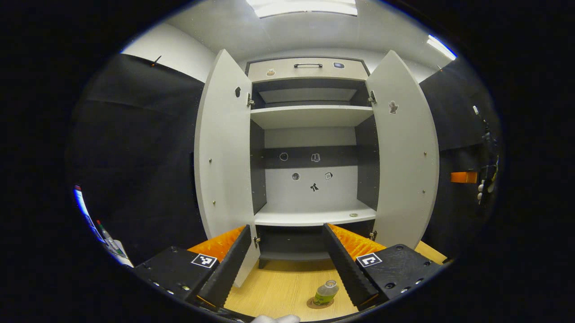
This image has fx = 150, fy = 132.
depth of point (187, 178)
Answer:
The range from the camera to point (187, 178) is 31.7 inches.
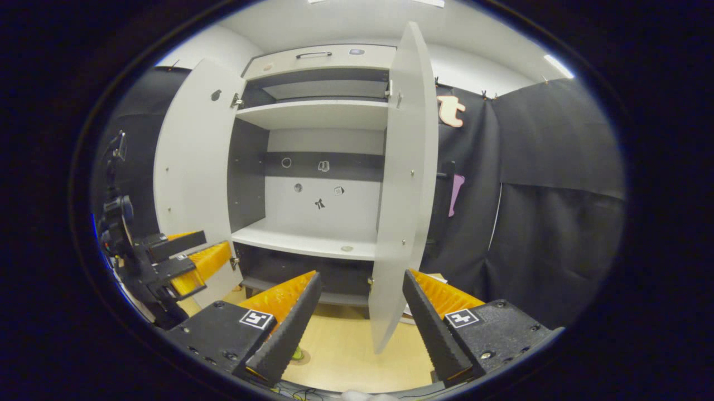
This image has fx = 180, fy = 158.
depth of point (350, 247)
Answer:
The range from the camera to point (350, 247) is 20.8 inches.
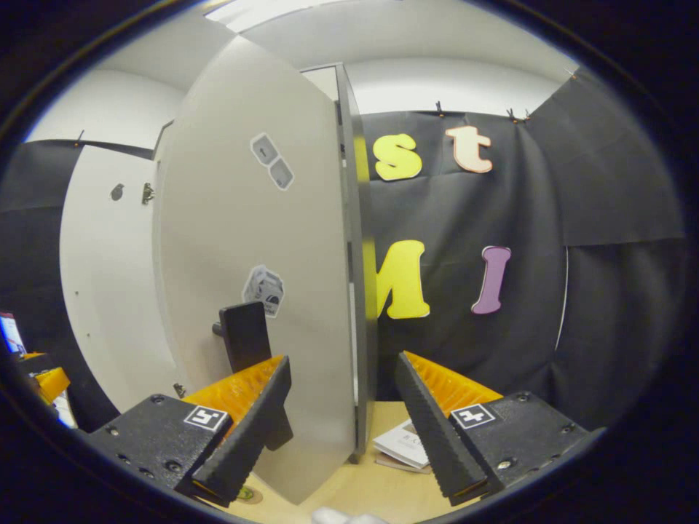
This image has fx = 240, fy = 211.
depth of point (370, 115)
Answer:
The range from the camera to point (370, 115) is 34.8 inches.
